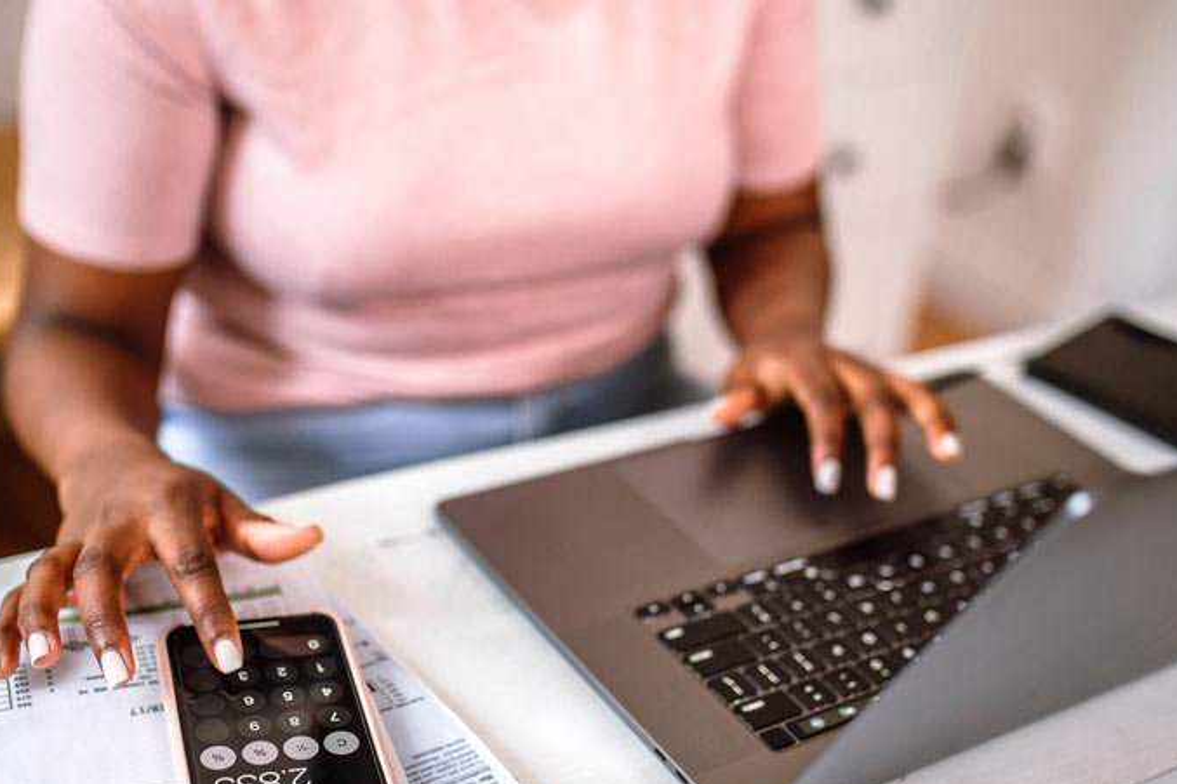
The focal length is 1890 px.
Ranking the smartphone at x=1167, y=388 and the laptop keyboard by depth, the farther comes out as the smartphone.
